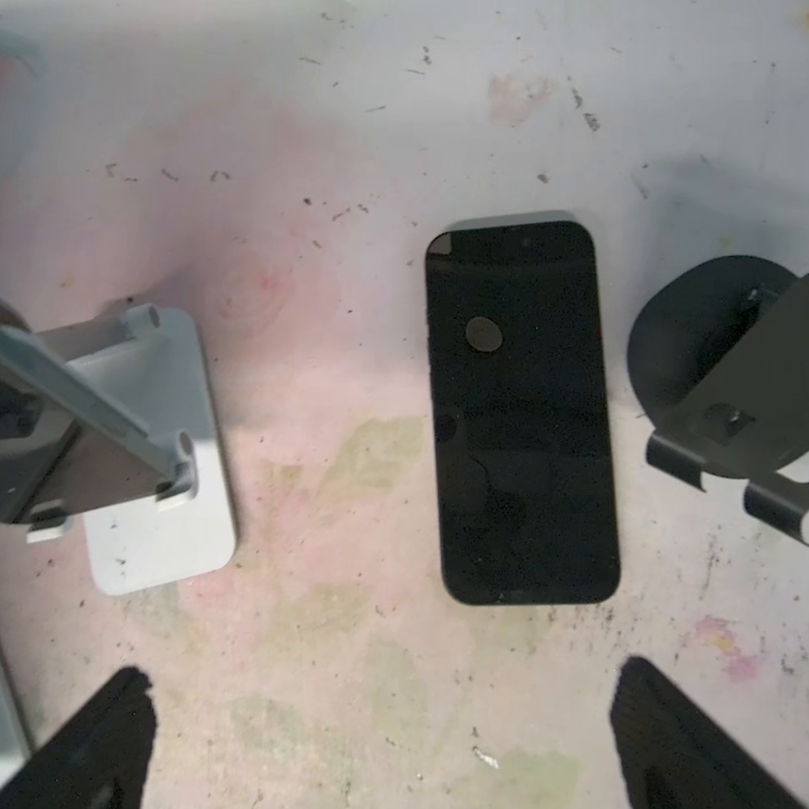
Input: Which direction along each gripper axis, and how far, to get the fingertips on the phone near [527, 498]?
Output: 6.5 centimetres right, then 5.6 centimetres down, then 11.9 centimetres forward
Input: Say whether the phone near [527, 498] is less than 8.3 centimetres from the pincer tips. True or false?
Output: False
